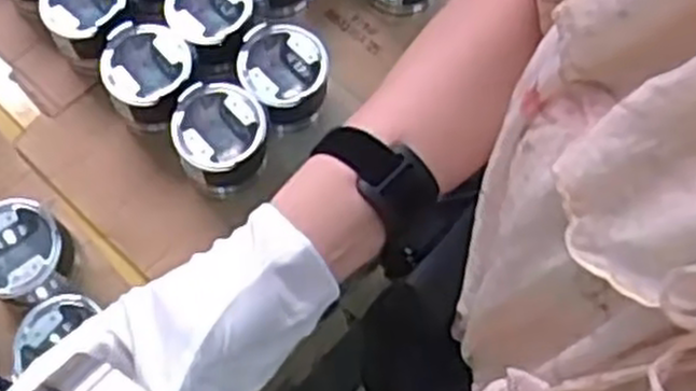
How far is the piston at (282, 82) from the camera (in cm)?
95.0
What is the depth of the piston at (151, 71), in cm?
96.0
